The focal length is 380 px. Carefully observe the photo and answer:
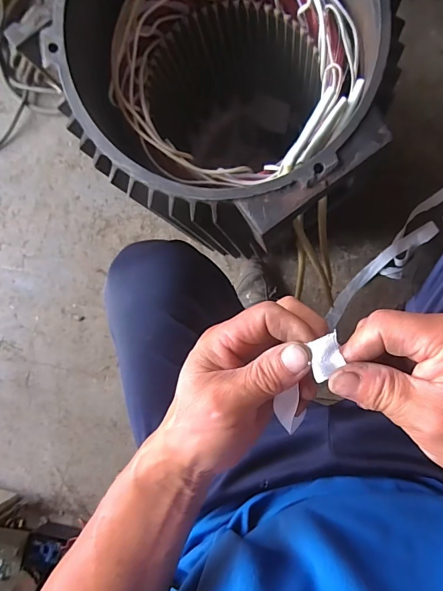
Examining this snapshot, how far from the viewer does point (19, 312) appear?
0.95 metres

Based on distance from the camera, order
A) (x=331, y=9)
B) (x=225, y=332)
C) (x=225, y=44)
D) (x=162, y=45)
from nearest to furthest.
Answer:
(x=225, y=332) < (x=331, y=9) < (x=162, y=45) < (x=225, y=44)

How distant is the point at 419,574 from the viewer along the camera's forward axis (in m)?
0.23

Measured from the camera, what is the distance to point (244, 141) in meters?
0.86

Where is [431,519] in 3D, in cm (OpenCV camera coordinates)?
(17.4, 18.5, 27.8)

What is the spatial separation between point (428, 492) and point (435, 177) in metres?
0.69

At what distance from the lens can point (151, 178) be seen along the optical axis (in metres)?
0.43

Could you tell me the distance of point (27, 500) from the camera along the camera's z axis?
0.92 metres

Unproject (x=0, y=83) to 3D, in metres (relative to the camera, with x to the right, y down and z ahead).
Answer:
(-0.481, -0.469, 0.982)

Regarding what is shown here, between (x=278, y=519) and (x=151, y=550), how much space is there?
12.0 centimetres

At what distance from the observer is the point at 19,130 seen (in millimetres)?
972

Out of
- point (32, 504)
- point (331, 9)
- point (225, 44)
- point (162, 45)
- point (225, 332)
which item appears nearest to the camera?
point (225, 332)

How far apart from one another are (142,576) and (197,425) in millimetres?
139

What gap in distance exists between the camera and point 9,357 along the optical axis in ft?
3.09

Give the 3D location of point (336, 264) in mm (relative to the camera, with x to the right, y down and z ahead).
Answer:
(261, -62, 807)

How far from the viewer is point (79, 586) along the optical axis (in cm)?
26.6

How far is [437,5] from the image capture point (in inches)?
31.98

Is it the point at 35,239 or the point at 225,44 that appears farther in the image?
the point at 35,239

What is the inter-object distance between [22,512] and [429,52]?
1370 mm

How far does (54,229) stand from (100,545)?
0.80 metres

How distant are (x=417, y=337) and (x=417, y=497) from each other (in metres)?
0.23

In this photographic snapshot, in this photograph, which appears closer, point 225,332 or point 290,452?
point 225,332

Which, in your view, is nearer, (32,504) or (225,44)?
(225,44)
